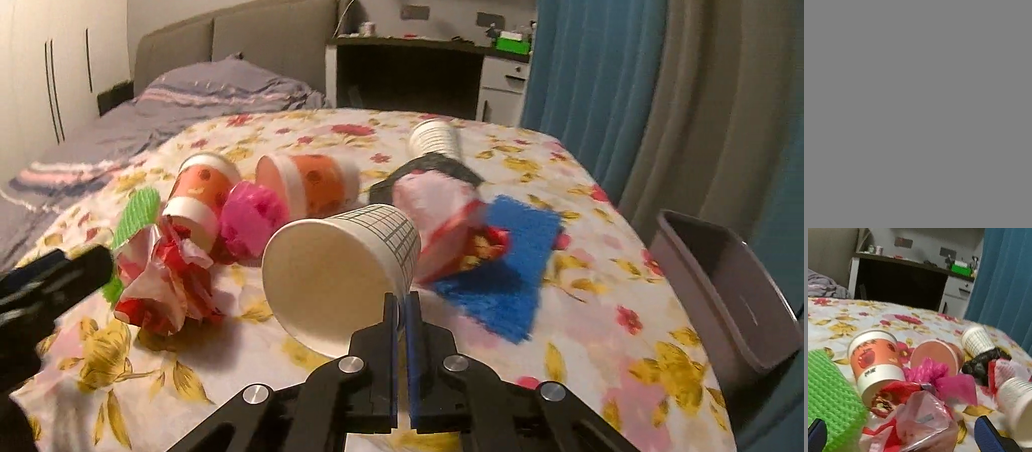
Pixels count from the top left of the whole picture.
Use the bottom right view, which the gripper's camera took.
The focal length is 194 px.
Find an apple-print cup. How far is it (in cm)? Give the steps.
Pixel: (875, 366)
Edge pixels: (853, 373), (899, 360)
Apparent size = √((899 - 853)² + (373 - 360)²) = 48 px
True size ≈ 5.7 cm
Distance from the camera = focal length × true size / apparent size = 194 × 5.7 / 48 = 23.0 cm
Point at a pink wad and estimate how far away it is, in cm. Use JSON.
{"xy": [941, 375], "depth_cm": 23.7}
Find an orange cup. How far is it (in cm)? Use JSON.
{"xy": [935, 356], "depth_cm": 25.9}
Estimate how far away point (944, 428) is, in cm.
14.1
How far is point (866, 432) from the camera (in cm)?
15.5
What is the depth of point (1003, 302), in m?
0.960
